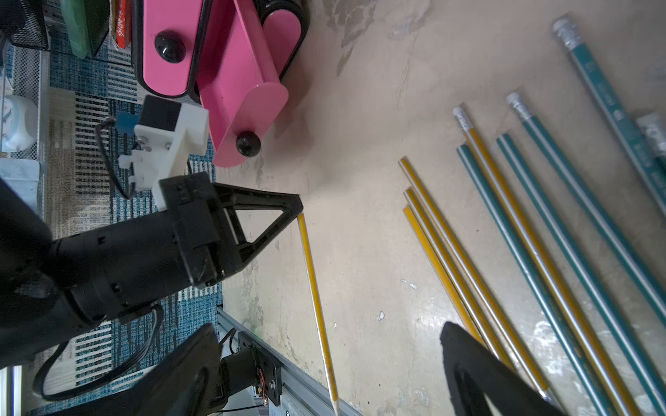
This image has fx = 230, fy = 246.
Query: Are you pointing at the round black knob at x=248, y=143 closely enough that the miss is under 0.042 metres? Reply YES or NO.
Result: NO.
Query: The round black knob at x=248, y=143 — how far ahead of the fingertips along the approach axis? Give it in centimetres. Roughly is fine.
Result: 23 centimetres.
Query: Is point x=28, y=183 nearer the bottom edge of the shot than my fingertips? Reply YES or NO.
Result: NO.
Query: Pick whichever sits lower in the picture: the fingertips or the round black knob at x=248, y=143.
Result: The fingertips.
